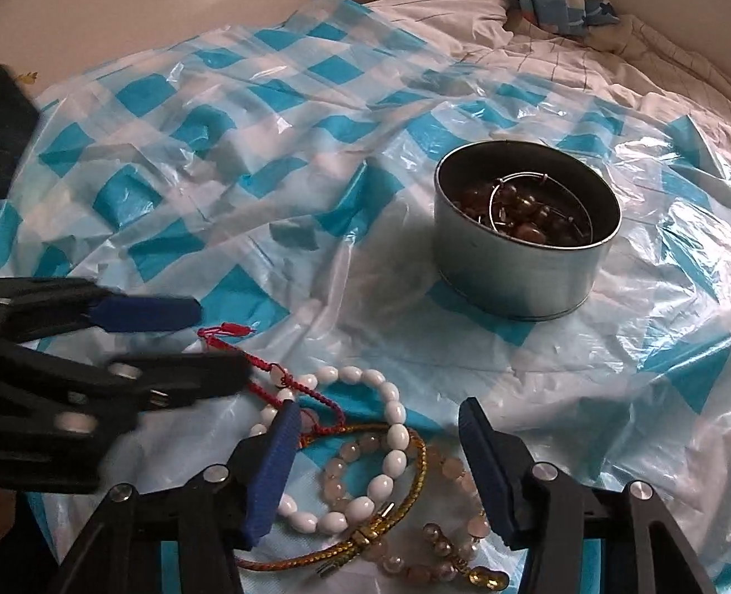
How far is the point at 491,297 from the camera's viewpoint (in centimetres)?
15.4

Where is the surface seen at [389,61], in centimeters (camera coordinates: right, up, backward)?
(3.1, 34.6, -41.5)

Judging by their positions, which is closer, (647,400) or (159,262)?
(647,400)

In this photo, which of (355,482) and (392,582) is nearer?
(392,582)

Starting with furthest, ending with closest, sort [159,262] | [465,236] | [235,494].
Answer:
1. [159,262]
2. [465,236]
3. [235,494]

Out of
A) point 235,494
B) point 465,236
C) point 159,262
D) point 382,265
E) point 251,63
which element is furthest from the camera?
point 251,63

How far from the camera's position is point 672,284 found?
0.471 ft

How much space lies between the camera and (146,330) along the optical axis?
0.142 metres

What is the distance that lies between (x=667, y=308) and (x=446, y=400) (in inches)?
5.56

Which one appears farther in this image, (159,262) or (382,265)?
(159,262)

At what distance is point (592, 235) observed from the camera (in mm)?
151

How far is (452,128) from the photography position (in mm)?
275

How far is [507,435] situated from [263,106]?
371 millimetres

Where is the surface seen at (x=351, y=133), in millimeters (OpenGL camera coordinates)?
(-14, 161, -309)

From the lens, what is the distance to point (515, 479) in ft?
0.227

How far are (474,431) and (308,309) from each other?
10.4 cm

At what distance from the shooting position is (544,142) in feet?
0.852

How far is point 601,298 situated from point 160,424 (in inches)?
8.87

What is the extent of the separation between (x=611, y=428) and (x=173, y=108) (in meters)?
0.426

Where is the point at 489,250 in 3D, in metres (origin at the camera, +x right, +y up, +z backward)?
(0.052, 0.020, -0.137)

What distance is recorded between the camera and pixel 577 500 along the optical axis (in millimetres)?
57

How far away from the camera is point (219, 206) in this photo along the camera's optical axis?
0.797 ft

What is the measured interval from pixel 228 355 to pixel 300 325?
53 mm
